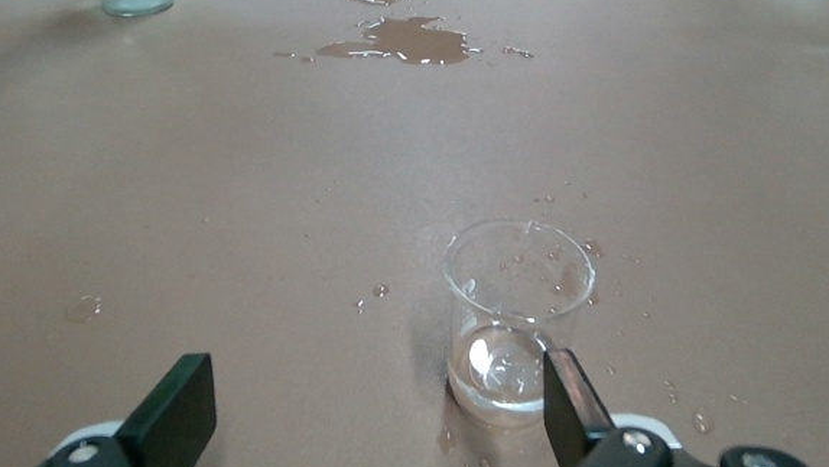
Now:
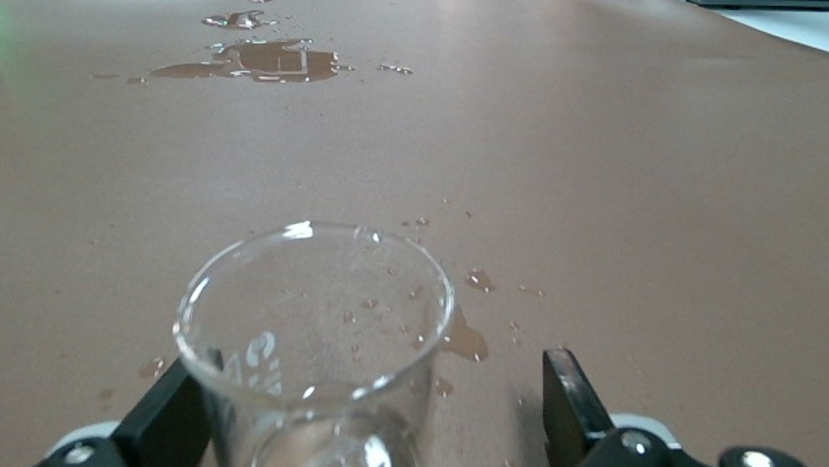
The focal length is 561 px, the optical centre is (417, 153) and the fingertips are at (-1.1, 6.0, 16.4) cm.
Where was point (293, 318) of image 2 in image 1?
[484, 274]
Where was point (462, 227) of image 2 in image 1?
[580, 205]
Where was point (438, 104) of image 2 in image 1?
[557, 91]
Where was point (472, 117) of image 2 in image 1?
[587, 105]
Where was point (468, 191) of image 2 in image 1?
[584, 175]
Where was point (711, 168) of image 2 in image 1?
[799, 165]
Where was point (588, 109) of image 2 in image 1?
[691, 100]
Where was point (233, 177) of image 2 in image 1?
[400, 155]
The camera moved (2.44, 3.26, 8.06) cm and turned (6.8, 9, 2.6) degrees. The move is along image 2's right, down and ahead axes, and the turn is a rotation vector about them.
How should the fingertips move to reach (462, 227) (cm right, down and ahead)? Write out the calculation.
Match in image 1: (580, 205)
Lens distortion: small
With the camera's turn undone = (580, 205) rotated by (-6.8, -9, -2.6) degrees = (493, 265)
Parallax in y = 265 - 227 = 38 px
Pixels from centre = 265 - 153 = 112 px
Depth = (focal length * move down - pixels from centre * move ahead) / parallax = (561 * 3.26 - 112 * 8.06) / 38 = (1828.86 - 902.72) / 38 = 926.14 / 38 = 24.4 cm
Right of the camera = (x - centre x) * depth / focal length = (462 - 417) * 24.4 / 561 = 2.0 cm
Down from the camera = (y - centre y) * depth / focal length = (227 - 153) * 24.4 / 561 = 3.2 cm
Offset = (right, down, depth) - fingertips = (2.0, 3.2, 24.4) - (-1.1, 6.0, 16.4) = (3.1, -2.8, 8.0) cm
If I closed now, would that point be between the fingertips? no
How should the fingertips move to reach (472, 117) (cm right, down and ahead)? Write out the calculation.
Match in image 1: (587, 105)
Lens distortion: small
With the camera's turn undone = (587, 105) rotated by (-6.8, -9, -2.6) degrees = (493, 167)
Parallax in y = 167 - 117 = 50 px
Pixels from centre = 167 - 153 = 14 px
Depth = (focal length * move down - pixels from centre * move ahead) / parallax = (561 * 3.26 - 14 * 8.06) / 50 = (1828.86 - 112.84) / 50 = 1716.02 / 50 = 34.3 cm
Right of the camera = (x - centre x) * depth / focal length = (472 - 417) * 34.3 / 561 = 3.4 cm
Down from the camera = (y - centre y) * depth / focal length = (117 - 153) * 34.3 / 561 = -2.2 cm
Offset = (right, down, depth) - fingertips = (3.4, -2.2, 34.3) - (-1.1, 6.0, 16.4) = (4.5, -8.2, 17.9) cm
If I closed now, would that point be between the fingertips? no
